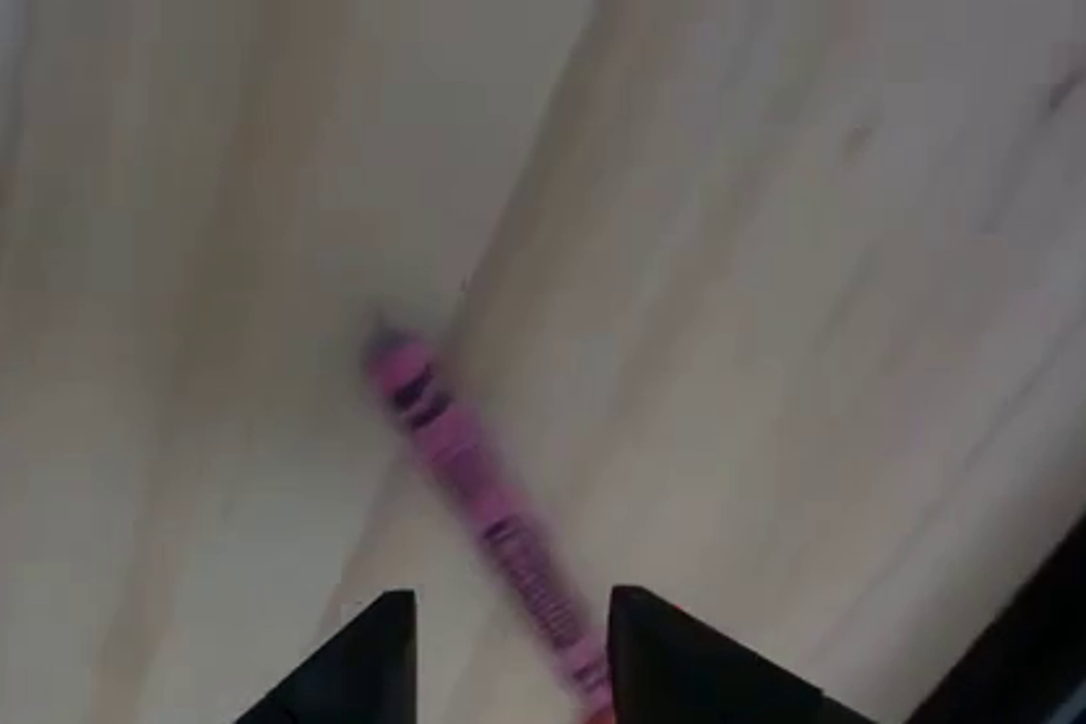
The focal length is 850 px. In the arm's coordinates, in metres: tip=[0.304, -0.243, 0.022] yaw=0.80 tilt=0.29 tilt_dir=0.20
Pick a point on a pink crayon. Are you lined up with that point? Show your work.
Pink crayon: at (438, 420)
Going straight down, the gripper lands at: (460, 508)
Offset right in the picture ≈ -0.003 m
Offset up in the picture ≈ 0.016 m
Picture right, in the arm's axes = (cos(yaw), sin(yaw)) = (cos(0.80), sin(0.80)) = (0.697, 0.717)
Picture up, in the arm's axes = (-sin(yaw), cos(yaw)) = (-0.717, 0.697)
Move = offset right * picture right + offset up * picture up = -0.003 * (0.697, 0.717) + 0.016 * (-0.717, 0.697) = (-0.014, 0.009) m
Goal = tip + move = (0.304, -0.243) + (-0.014, 0.009) = (0.290, -0.234) m
Distance to move = sqrt((-0.014)^2 + 0.009^2) = 0.017 m
Lined up (within 0.02 m)? 0.017 < 0.02, so yes
